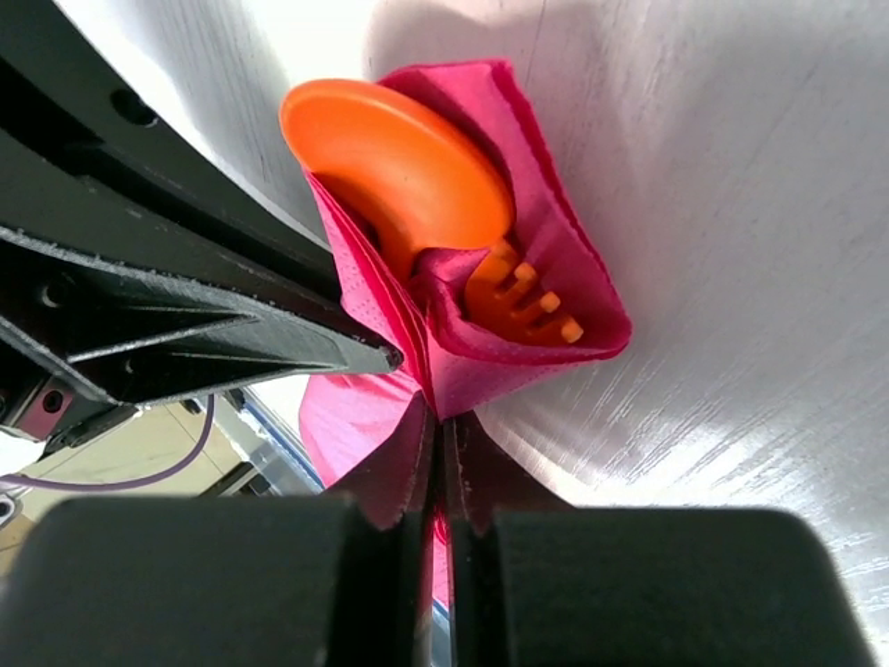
Which way, rightward or leftward in the camera's view, must the orange spoon at (396, 153) be slid to knock into the fork at (535, 299)? Rightward
If you scanned the image starting at its left edge, which would you reach last, the fork at (535, 299) or the orange spoon at (396, 153)? The fork
